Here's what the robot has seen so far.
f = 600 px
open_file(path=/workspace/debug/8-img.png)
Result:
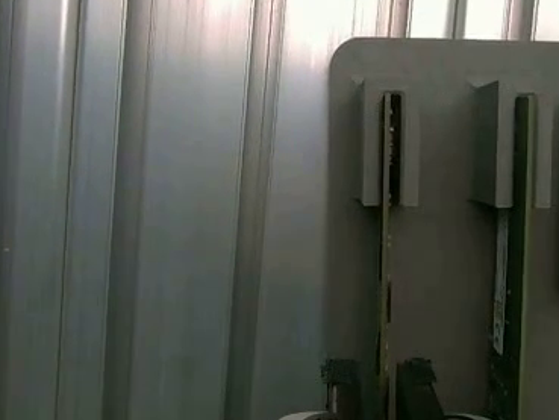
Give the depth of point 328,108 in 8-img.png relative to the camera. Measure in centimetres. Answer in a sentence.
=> Seen from the camera, point 328,108 in 8-img.png lies at a depth of 18.6 cm.
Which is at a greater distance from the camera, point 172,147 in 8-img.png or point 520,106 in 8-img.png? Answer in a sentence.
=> Of point 172,147 in 8-img.png and point 520,106 in 8-img.png, the one farther from the camera is point 172,147 in 8-img.png.
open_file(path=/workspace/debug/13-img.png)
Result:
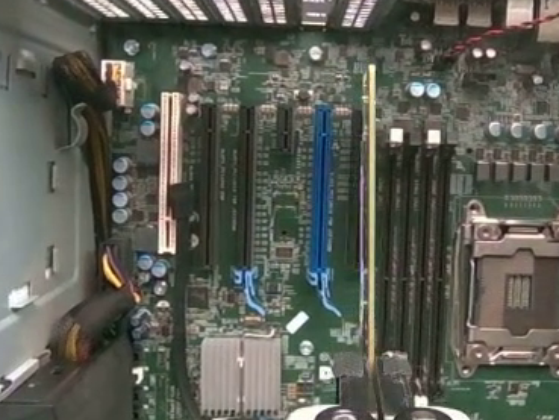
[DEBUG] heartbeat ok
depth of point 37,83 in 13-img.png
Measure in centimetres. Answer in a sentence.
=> The image puts point 37,83 in 13-img.png at a depth of 26.0 cm.
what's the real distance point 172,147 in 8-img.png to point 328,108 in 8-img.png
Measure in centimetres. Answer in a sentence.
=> The segment joining point 172,147 in 8-img.png and point 328,108 in 8-img.png has a length of 5.1 cm.
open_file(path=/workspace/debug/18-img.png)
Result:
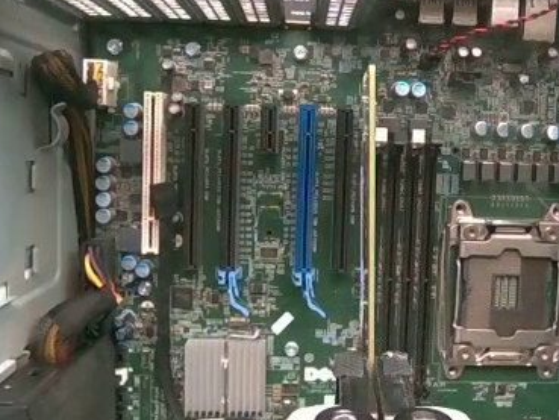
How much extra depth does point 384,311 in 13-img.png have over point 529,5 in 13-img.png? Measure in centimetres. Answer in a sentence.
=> The extra depth of point 384,311 in 13-img.png over point 529,5 in 13-img.png is 4.7 cm.
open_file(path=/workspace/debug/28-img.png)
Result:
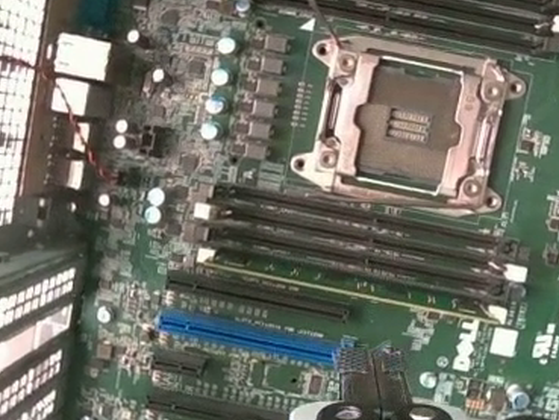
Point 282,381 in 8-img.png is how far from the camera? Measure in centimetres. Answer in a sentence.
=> From the lens, point 282,381 in 8-img.png is about 19.6 cm away.
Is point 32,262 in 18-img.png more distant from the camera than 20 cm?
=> Yes
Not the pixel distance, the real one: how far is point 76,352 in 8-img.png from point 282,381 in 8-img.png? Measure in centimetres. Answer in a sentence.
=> The real-world distance between point 76,352 in 8-img.png and point 282,381 in 8-img.png is approximately 6.7 cm.
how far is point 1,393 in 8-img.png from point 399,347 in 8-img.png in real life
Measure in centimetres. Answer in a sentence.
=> The actual distance between point 399,347 in 8-img.png and point 1,393 in 8-img.png is close to 12.9 cm.
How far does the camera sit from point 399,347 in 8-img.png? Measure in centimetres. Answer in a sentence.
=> From where the picture was taken, point 399,347 in 8-img.png is about 18.5 cm away.
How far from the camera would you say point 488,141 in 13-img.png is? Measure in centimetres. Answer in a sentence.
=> The depth of point 488,141 in 13-img.png is 32.6 cm.
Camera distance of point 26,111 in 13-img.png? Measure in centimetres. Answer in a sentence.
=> From where the picture was taken, point 26,111 in 13-img.png is about 25.2 cm away.
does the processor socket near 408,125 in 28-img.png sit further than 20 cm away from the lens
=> Yes
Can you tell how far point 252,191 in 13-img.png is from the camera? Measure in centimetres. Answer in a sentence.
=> Point 252,191 in 13-img.png lies at roughly 32.6 cm from the camera.
